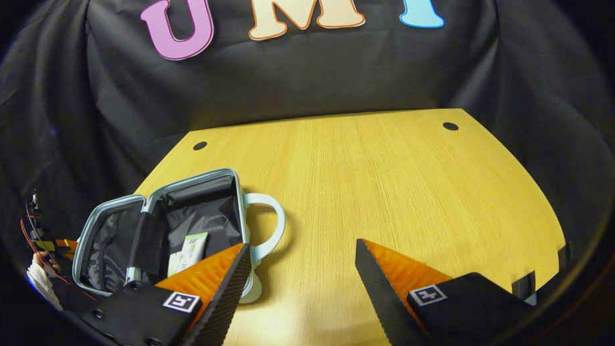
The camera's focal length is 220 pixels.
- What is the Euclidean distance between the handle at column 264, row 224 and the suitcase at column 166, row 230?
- ~23 centimeters.
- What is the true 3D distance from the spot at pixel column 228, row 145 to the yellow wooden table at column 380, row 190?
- ~51 centimeters.
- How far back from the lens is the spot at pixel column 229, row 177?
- ~43 centimeters.
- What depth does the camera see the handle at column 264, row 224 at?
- ~40 centimeters.
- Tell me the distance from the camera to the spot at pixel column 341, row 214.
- ~41 centimeters.
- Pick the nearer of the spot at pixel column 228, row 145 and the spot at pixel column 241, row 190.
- The spot at pixel column 241, row 190.
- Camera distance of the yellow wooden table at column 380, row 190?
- ~44 centimeters.
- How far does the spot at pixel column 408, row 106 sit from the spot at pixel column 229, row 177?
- ~67 centimeters.
